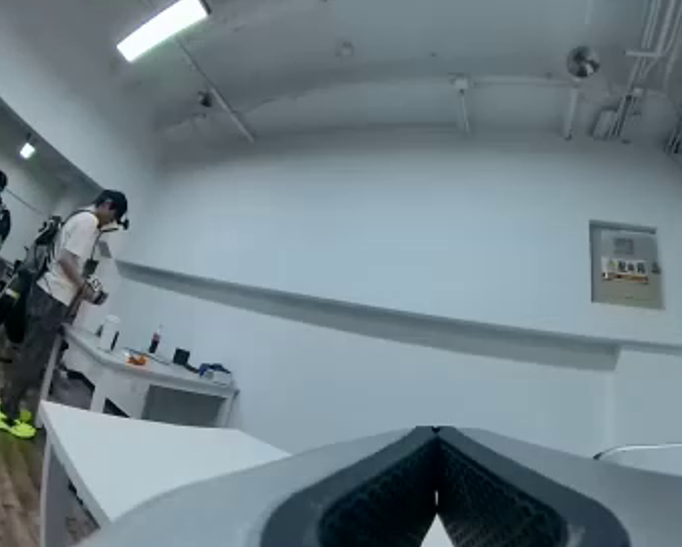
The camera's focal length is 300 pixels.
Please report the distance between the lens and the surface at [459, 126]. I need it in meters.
Around 2.339 meters.
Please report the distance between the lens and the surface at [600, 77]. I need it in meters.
Around 1.440 meters.
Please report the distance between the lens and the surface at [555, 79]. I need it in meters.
Around 1.587 meters.
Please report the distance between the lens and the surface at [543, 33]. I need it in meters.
Around 1.508 meters.
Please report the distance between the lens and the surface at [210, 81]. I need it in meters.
Around 2.865 meters.
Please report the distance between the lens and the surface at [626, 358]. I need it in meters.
Around 1.207 meters.
